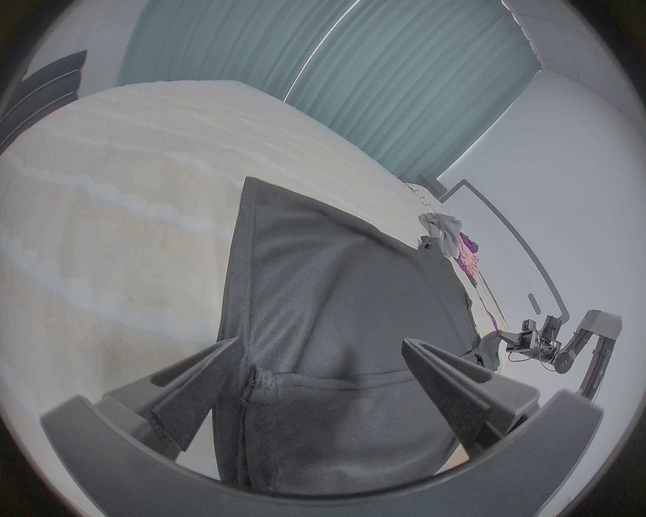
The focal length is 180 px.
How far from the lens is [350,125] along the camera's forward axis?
1238mm

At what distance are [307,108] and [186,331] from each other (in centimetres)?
158.5

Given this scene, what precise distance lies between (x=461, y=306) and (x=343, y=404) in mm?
429

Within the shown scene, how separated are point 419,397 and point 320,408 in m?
0.11

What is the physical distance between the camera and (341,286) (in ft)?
0.52

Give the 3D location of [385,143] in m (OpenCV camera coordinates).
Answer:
(0.571, -1.051, 1.371)

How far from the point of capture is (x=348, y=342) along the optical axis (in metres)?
0.12

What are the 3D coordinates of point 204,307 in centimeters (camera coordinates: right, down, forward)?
(-7.1, 2.9, 9.1)

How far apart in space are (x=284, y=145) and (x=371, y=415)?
42.6 centimetres

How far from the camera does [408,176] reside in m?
1.68

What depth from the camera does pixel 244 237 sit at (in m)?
0.13

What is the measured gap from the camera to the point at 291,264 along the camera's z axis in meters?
0.14

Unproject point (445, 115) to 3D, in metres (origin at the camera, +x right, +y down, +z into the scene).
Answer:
(1.128, -1.320, 1.115)

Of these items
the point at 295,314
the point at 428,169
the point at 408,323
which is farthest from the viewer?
the point at 428,169

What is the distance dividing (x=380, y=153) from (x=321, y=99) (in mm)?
724

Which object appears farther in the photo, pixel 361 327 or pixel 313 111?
pixel 313 111

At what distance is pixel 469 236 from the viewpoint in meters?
1.22

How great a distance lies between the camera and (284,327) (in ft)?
0.34

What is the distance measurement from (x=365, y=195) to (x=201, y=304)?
402mm

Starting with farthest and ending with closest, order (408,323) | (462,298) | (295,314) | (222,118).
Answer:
(462,298) > (222,118) > (408,323) > (295,314)

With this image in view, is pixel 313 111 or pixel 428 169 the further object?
pixel 428 169

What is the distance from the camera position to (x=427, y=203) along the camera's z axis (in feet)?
3.95

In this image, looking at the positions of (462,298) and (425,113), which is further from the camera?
(425,113)
